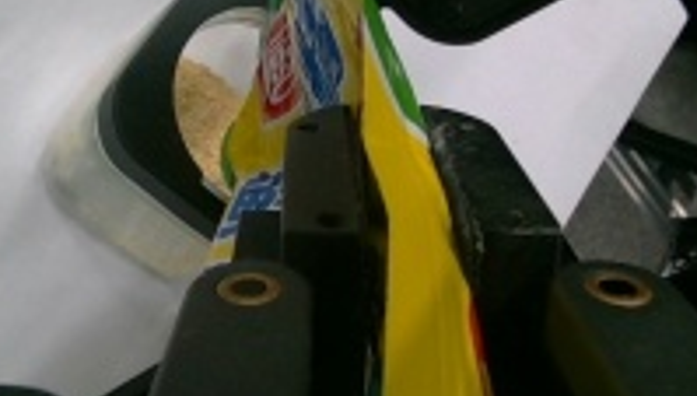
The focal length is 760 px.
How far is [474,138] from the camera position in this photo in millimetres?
103

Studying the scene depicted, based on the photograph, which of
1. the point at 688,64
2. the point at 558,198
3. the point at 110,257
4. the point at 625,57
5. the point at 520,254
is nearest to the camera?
the point at 520,254

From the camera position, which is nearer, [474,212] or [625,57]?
[474,212]

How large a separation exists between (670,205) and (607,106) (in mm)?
1270

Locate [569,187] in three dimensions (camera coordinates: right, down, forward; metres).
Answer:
(0.113, -0.006, 0.397)

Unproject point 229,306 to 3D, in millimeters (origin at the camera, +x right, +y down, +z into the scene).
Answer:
(-11, 10, 72)

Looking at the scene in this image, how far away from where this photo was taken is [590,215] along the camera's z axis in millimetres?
1448

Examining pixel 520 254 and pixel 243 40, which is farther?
pixel 243 40

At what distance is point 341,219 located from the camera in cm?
8.5

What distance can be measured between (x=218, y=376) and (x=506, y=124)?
330 mm

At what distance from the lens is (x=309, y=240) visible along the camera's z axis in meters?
0.082

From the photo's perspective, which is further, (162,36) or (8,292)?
(8,292)

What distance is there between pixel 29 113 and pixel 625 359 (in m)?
0.229

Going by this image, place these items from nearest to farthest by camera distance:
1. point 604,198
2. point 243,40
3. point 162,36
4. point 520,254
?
point 520,254 → point 162,36 → point 243,40 → point 604,198

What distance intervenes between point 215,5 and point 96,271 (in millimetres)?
106

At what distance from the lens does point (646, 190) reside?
1550mm

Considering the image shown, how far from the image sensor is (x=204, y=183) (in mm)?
194

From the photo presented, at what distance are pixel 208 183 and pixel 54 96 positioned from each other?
9.4 cm

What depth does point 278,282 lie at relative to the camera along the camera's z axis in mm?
76

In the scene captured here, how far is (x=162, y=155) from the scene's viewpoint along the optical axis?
189 millimetres

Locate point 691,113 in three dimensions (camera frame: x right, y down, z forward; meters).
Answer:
(0.703, -0.175, 1.591)

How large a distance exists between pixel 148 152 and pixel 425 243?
4.65 inches

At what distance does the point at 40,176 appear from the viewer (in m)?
0.249
